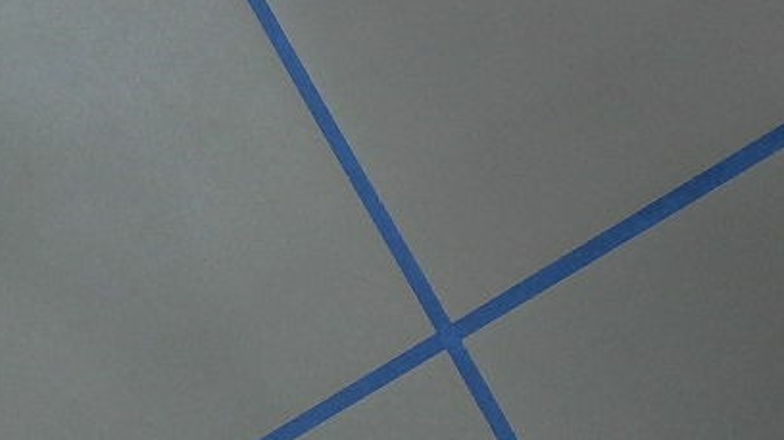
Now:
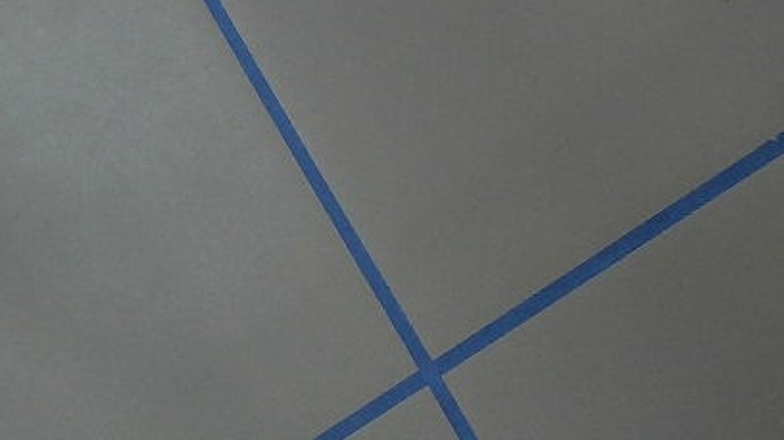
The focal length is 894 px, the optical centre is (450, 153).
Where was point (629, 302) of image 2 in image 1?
[674, 265]
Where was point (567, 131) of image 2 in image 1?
[611, 75]
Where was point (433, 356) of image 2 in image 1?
[453, 318]
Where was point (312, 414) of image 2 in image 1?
[317, 377]
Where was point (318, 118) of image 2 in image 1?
[329, 54]
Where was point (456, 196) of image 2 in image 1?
[483, 144]
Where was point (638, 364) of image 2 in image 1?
[682, 332]
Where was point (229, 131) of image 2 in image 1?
[229, 66]
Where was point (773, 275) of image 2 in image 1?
out of view
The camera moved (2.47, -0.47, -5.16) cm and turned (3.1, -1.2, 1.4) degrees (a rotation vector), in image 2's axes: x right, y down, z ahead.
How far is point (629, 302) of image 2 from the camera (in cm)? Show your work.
Match in image 1: (674, 265)
Lens distortion: small
Without the rotation = (674, 265) rotated by (-3.1, 1.2, -1.4) degrees = (699, 309)
Shift in x = 699 − 629 = 70 px
Pixels from centre = 699 − 450 = 249 px
Depth = (focal length × move right − pixels from centre × move ahead) / shift = (894 × 2.47 − 249 × (-5.16)) / 70 = (2208.18 − (-1284.84)) / 70 = 3493.02 / 70 = 49.9 cm
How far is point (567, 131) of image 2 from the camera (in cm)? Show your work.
Match in image 1: (611, 75)
Lens distortion: small
Without the rotation = (611, 75) rotated by (-3.1, 1.2, -1.4) degrees = (628, 119)
Shift in x = 628 − 567 = 61 px
Pixels from centre = 628 − 450 = 178 px
Depth = (focal length × move right − pixels from centre × move ahead) / shift = (894 × 2.47 − 178 × (-5.16)) / 61 = (2208.18 − (-918.48)) / 61 = 3126.66 / 61 = 51.3 cm
